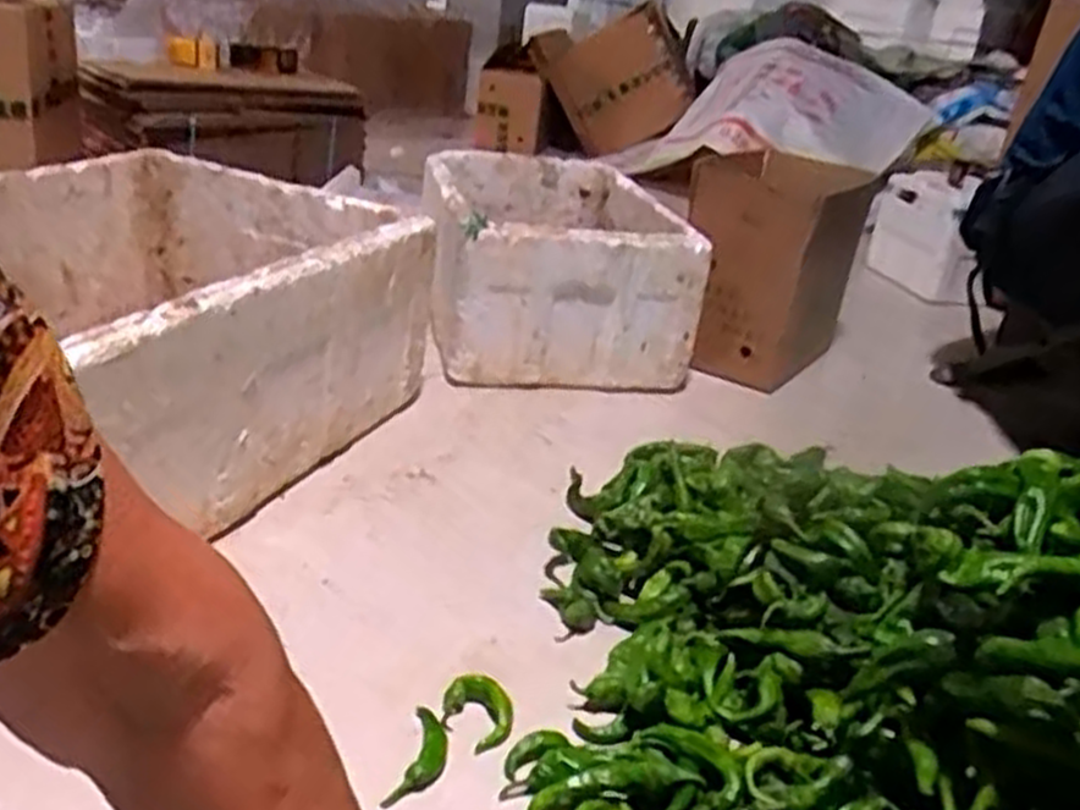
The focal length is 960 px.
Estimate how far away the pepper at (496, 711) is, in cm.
74.2
